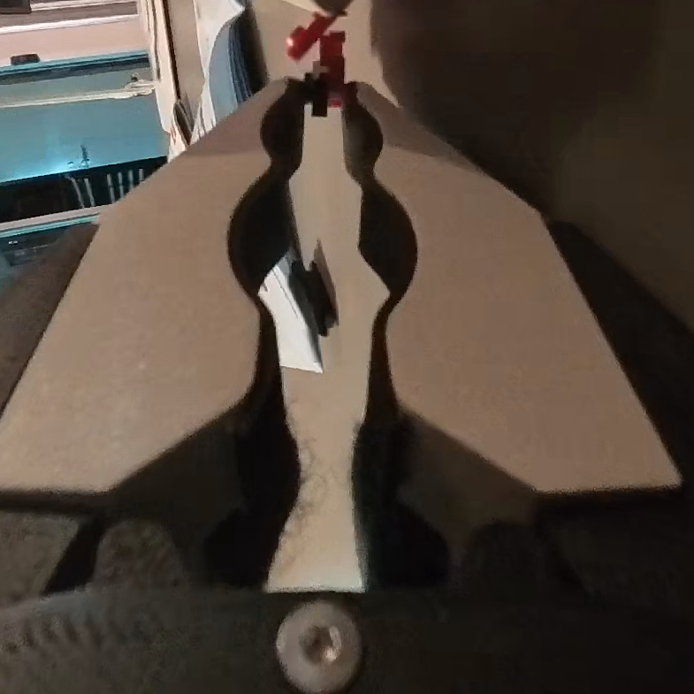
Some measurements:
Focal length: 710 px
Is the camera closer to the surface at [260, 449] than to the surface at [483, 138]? Yes.
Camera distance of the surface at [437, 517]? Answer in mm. 83 millimetres.
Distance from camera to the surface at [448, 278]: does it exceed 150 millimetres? No.
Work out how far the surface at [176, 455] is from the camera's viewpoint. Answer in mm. 71 millimetres.
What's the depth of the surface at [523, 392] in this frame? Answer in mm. 78 millimetres.
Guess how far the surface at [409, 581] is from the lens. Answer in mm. 200 millimetres.
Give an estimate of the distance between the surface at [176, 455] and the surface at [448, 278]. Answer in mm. 38 millimetres.
